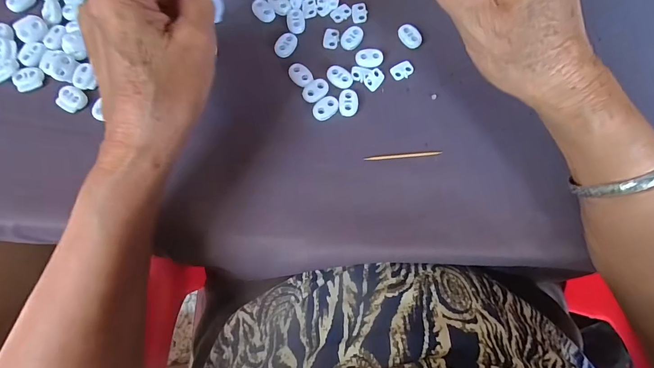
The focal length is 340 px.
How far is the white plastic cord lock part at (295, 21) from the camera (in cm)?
28.9
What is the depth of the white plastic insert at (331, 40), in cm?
28.8
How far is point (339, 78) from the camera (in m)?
0.274
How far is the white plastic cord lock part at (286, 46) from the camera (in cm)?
28.2
